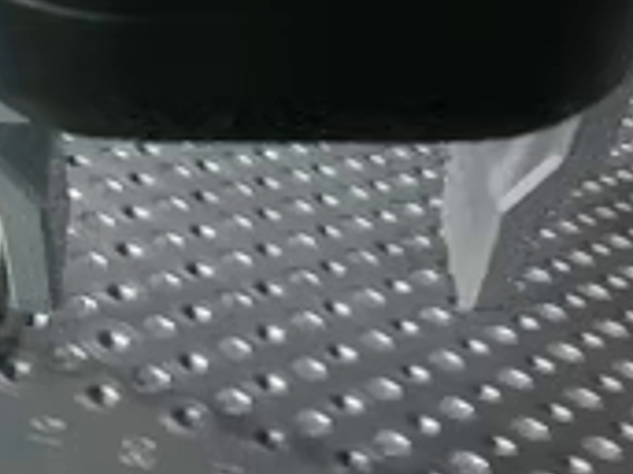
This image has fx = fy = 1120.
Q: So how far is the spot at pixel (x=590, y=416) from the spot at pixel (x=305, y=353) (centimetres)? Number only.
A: 8.1
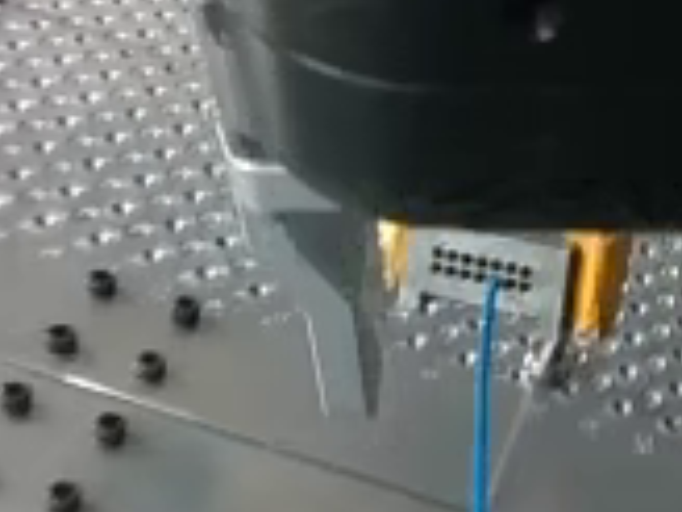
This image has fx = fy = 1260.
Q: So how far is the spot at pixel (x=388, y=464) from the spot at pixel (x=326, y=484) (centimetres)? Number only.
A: 2.4
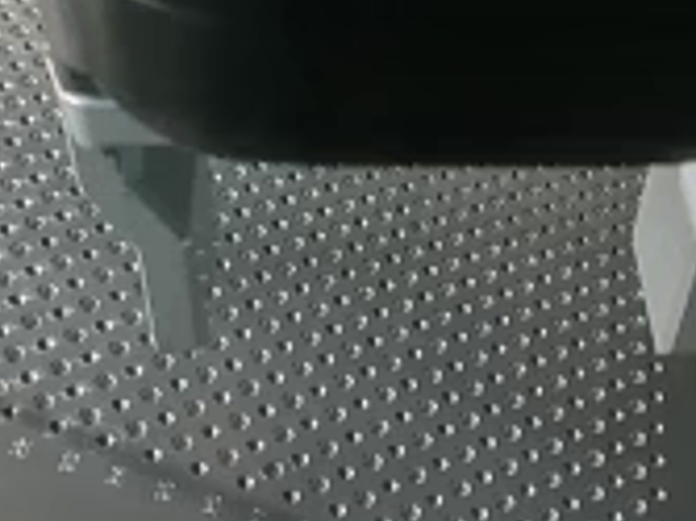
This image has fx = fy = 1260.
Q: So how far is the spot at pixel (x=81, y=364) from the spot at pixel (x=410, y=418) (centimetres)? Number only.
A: 14.8
